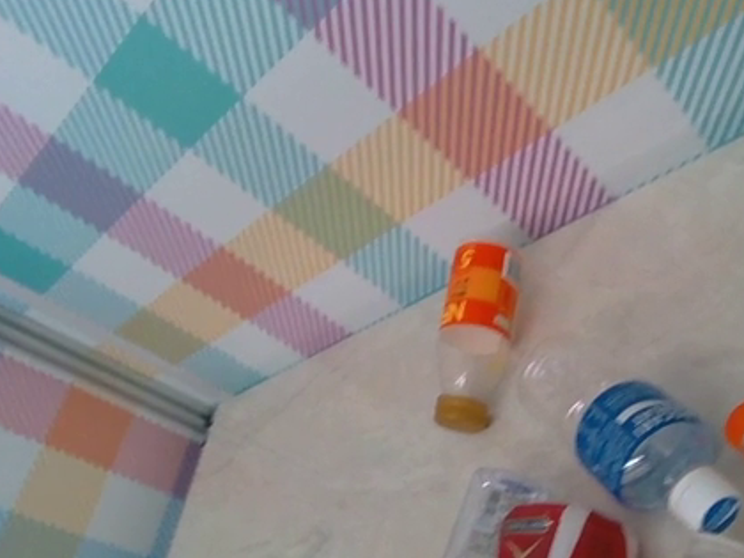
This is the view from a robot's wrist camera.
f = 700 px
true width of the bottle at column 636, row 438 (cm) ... 6.1
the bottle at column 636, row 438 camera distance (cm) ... 36.5
